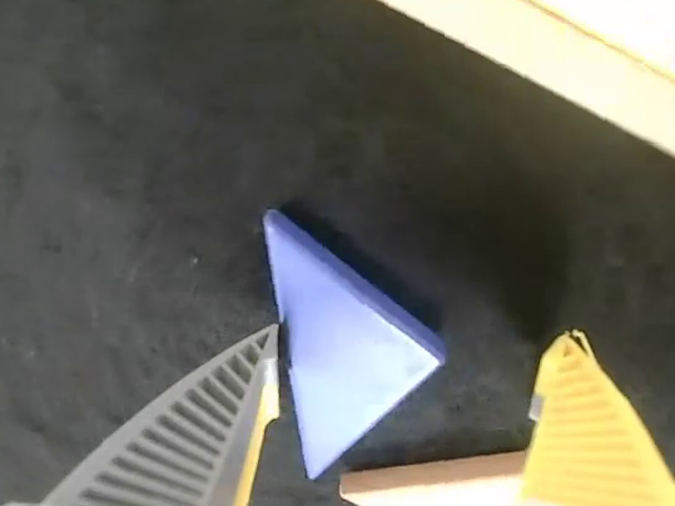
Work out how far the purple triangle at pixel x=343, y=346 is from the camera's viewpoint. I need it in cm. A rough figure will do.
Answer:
12cm
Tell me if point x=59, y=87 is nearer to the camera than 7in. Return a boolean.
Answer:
true
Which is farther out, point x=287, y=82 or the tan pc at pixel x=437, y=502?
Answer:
the tan pc at pixel x=437, y=502
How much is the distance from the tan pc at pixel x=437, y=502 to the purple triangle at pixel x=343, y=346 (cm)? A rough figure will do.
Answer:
5cm
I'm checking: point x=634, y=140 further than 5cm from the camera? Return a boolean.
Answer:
true
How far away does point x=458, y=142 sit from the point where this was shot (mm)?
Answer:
110mm
